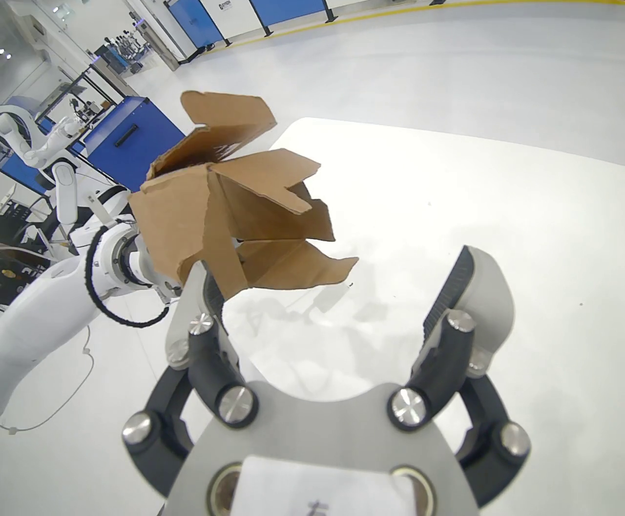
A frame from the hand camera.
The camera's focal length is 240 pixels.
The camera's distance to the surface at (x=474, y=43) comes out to 1.70 meters.
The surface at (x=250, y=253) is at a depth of 0.22 meters.
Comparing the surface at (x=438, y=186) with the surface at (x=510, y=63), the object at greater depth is the surface at (x=510, y=63).
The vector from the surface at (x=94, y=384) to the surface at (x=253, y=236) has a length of 2.17 meters.
